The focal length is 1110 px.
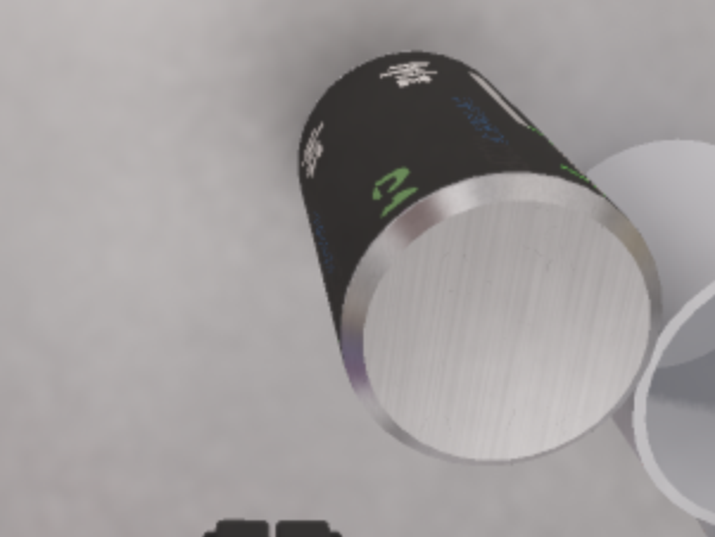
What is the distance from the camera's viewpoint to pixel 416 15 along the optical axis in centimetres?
32.2

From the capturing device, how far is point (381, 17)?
321 mm

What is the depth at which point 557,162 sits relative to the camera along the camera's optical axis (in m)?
0.233

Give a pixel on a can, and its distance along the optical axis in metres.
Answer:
(471,264), 0.220 metres

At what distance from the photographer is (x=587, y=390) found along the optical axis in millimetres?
234

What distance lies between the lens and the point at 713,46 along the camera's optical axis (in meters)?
0.337

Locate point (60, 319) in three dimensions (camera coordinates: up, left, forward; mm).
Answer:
(-16, 94, 345)

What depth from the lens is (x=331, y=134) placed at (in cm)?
29.0

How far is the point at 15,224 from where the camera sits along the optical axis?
33.1 centimetres

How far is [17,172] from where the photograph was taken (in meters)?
0.324
